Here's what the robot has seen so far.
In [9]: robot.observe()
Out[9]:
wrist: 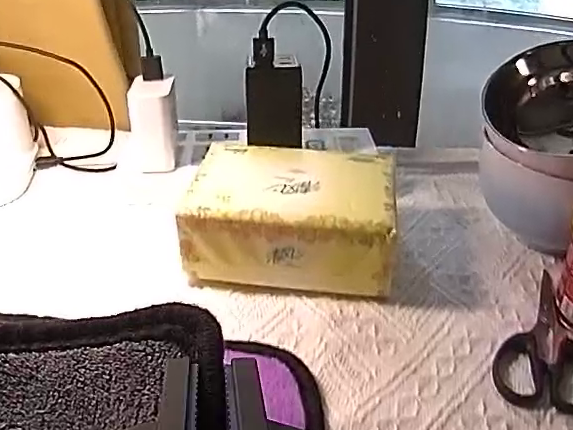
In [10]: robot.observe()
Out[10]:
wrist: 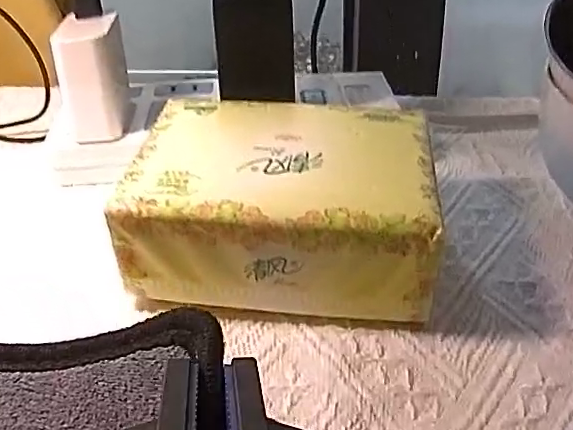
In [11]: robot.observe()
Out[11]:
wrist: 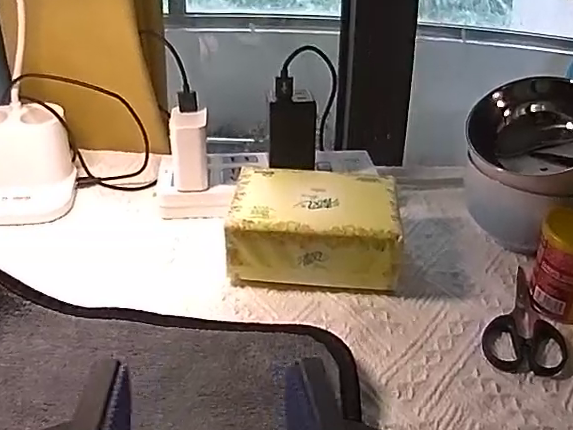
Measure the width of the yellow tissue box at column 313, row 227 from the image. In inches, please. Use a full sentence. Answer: For the yellow tissue box at column 313, row 227, the width is 4.8in.
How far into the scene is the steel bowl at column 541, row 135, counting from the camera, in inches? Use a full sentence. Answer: From where the picture was taken, the steel bowl at column 541, row 135 is about 17.1in away.
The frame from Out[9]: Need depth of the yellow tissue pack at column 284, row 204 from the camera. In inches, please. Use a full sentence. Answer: The depth at the yellow tissue pack at column 284, row 204 is 13.3in.
